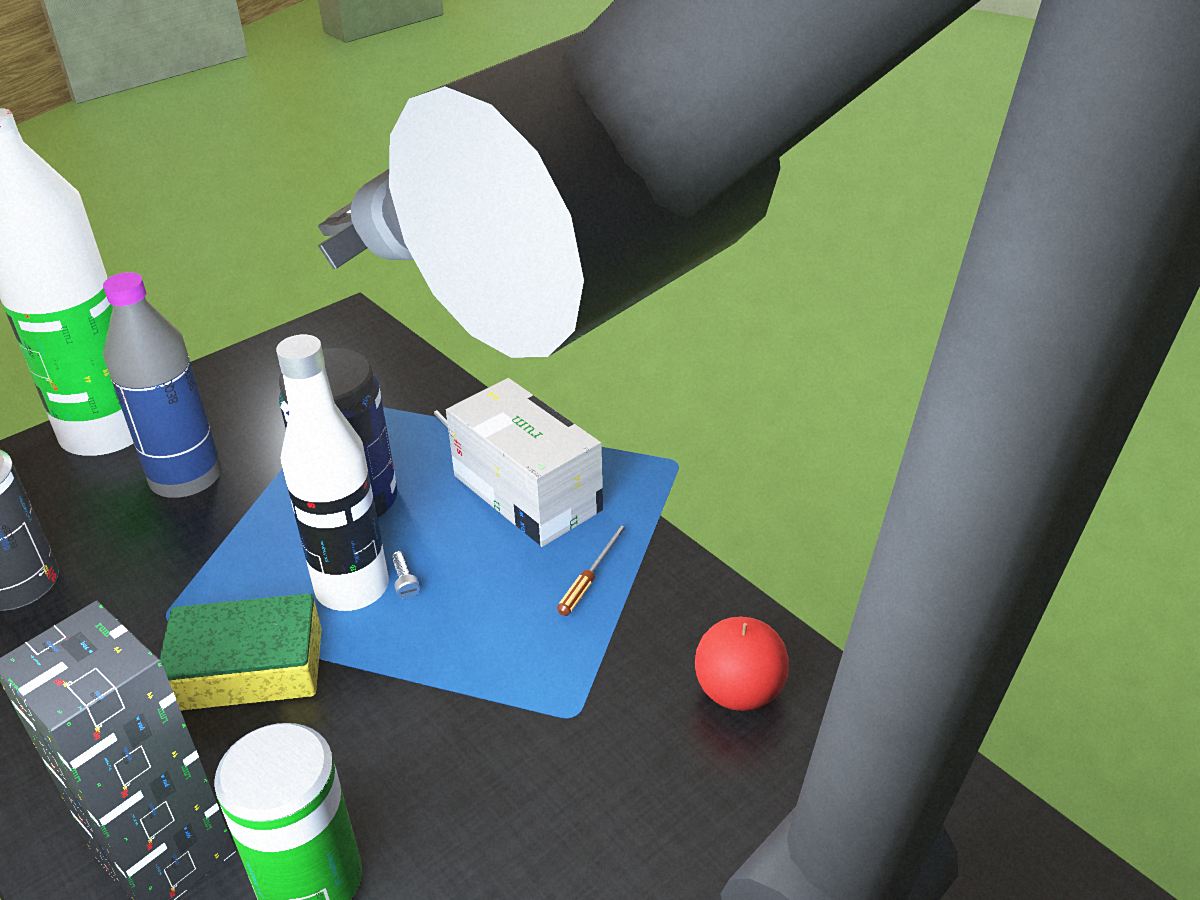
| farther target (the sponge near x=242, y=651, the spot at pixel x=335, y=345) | spot at pixel x=335, y=345 |
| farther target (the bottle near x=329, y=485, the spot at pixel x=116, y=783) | bottle near x=329, y=485 |
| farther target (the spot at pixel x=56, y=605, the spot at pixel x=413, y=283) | spot at pixel x=413, y=283 |
